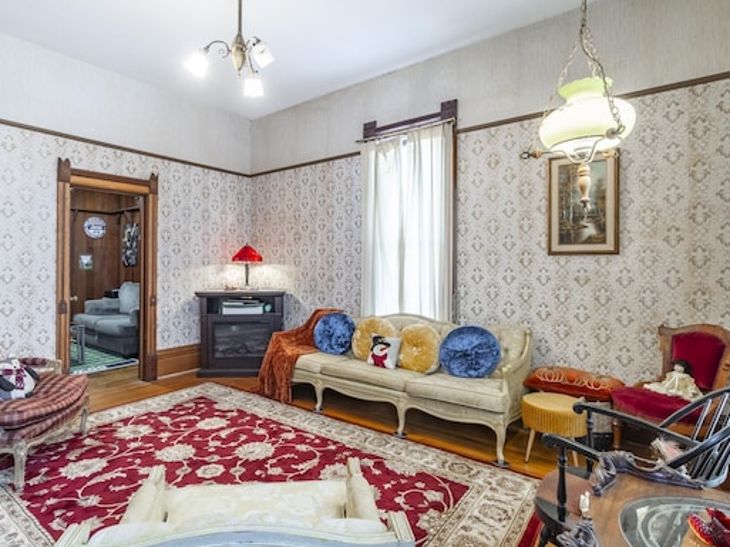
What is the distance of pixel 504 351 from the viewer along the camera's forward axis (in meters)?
3.72

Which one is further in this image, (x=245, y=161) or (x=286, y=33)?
(x=245, y=161)

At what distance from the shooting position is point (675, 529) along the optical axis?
1.37 m

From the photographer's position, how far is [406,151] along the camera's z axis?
179 inches

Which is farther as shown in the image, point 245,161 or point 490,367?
point 245,161

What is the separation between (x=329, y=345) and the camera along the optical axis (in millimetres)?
4283

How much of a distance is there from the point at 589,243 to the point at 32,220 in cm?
526

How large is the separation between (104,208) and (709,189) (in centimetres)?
928

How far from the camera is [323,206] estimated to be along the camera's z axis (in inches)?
208

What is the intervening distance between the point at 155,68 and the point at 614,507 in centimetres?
538

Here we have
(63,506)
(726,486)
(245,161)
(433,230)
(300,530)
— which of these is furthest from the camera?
(245,161)

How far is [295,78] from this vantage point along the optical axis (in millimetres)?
4734

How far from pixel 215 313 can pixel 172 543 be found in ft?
15.6

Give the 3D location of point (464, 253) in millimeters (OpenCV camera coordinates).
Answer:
(1000, -203, 4219)

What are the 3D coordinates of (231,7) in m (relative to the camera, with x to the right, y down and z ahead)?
(-1.15, -2.28, 3.36)

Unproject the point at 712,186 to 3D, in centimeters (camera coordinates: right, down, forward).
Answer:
(250, -63, 315)

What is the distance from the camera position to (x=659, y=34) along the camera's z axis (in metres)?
3.33

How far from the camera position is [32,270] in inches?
150

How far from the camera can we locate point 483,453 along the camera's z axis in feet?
10.5

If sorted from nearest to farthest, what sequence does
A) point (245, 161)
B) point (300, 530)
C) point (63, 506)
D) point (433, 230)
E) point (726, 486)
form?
point (300, 530) → point (63, 506) → point (726, 486) → point (433, 230) → point (245, 161)

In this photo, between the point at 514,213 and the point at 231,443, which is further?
the point at 514,213

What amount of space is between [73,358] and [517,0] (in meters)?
7.19

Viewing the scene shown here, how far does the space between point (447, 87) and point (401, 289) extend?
2182mm
